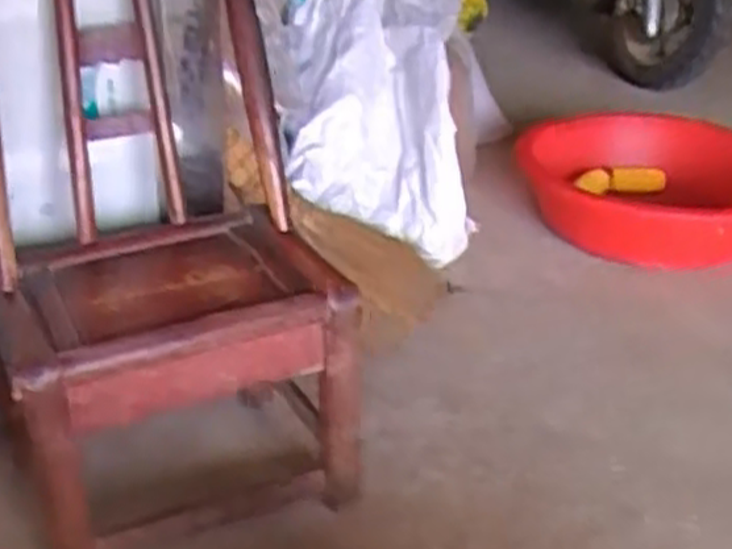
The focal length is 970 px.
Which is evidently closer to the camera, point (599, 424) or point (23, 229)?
point (23, 229)

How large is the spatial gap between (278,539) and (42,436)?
0.313 m

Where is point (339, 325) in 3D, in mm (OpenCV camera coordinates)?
(-29, 55, 1043)

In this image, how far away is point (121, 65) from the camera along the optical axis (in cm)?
105.9

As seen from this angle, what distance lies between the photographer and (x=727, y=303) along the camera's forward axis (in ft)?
5.203

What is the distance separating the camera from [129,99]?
1.106 meters

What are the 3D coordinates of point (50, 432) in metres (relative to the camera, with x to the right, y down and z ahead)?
(-0.296, 0.148, 0.905)

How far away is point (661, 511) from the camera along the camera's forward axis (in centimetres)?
123.3

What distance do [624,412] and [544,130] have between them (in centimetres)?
71.0

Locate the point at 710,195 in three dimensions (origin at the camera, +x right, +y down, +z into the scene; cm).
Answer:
(71.9, -16.6, 203.4)

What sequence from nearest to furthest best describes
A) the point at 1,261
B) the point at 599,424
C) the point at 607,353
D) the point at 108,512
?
the point at 1,261
the point at 108,512
the point at 599,424
the point at 607,353

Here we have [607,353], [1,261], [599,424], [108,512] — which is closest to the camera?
[1,261]

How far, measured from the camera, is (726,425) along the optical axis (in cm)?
135.0

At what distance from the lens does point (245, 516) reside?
1.111 meters

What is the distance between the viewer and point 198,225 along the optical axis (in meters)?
1.133

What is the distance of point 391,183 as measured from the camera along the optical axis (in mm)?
1665

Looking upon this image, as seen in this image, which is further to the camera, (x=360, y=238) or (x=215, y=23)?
(x=360, y=238)

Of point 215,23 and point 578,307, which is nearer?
point 215,23

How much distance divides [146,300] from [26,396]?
18.4 centimetres

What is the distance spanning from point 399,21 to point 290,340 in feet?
3.044

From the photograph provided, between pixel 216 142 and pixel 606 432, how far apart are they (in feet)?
2.194

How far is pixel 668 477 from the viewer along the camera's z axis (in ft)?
4.171

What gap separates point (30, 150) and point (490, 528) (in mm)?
700
